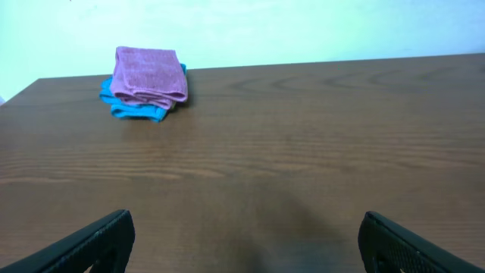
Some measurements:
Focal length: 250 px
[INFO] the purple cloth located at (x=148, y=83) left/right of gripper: left
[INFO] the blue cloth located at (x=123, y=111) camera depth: 0.440 metres
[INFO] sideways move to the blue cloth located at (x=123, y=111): left: 0.216 metres
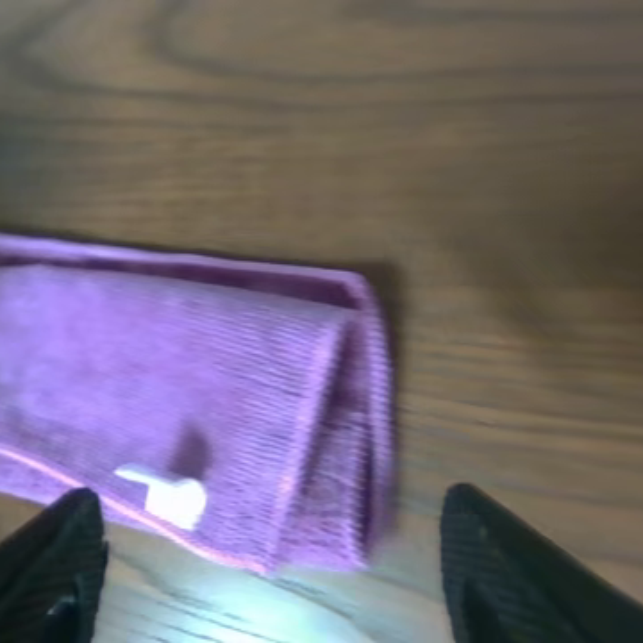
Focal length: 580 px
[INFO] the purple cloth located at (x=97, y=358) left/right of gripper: left
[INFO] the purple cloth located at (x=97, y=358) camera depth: 0.230 metres
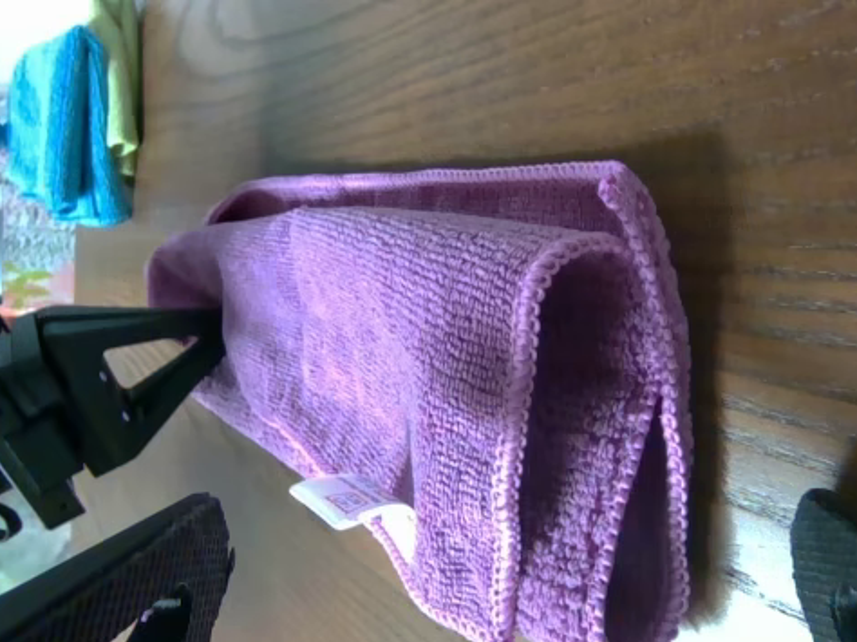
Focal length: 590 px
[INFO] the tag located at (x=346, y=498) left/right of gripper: left
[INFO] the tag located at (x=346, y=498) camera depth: 0.141 metres
